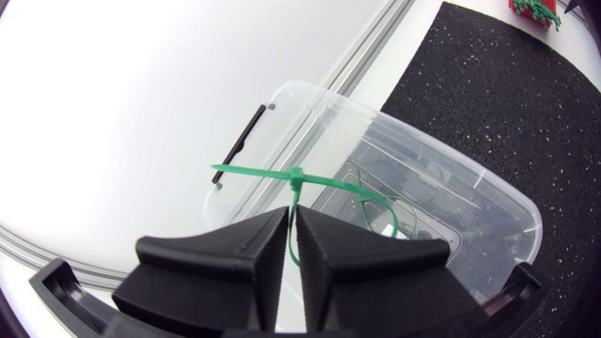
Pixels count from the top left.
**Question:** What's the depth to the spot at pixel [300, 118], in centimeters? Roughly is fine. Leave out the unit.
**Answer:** 41

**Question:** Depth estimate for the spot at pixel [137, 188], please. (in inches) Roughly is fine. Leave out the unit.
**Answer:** 11

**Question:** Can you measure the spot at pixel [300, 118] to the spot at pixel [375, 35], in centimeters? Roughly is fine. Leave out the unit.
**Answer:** 25

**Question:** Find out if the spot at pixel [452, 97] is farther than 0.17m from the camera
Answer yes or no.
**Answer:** yes

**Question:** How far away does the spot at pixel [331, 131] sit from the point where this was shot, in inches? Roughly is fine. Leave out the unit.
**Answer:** 16

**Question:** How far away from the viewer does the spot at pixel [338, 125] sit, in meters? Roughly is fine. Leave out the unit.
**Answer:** 0.40

